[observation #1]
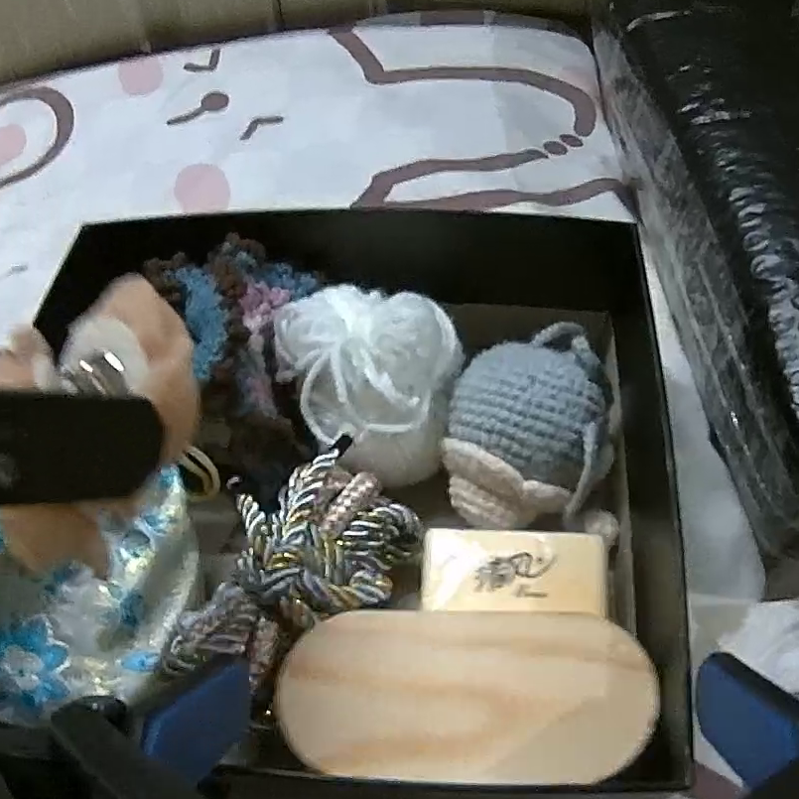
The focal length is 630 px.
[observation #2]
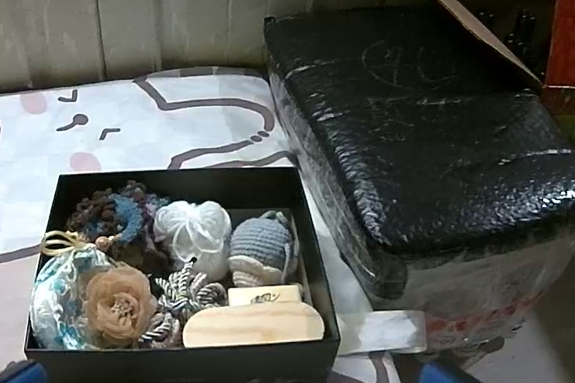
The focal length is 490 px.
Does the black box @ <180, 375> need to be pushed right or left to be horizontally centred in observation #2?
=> right
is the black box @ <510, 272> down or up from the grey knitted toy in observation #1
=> up
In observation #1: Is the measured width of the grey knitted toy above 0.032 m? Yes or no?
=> yes
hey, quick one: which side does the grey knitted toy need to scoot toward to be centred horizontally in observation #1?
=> left
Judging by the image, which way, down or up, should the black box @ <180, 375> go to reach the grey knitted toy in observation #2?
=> up
